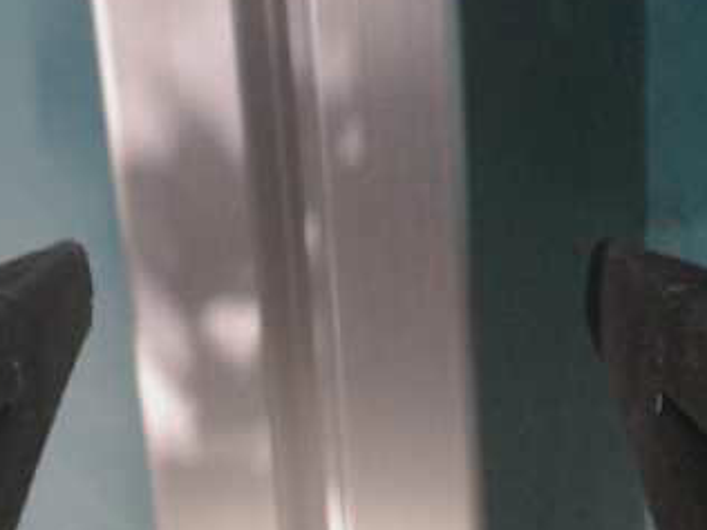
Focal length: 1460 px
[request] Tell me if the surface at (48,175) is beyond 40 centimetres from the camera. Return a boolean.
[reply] False
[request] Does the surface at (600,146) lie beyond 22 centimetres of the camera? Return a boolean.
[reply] False
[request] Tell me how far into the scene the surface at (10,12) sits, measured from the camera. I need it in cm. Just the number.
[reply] 16.9
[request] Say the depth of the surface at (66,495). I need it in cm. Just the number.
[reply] 19.4
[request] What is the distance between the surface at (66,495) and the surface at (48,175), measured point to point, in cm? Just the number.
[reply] 4.5
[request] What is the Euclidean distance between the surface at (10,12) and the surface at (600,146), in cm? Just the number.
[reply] 7.0
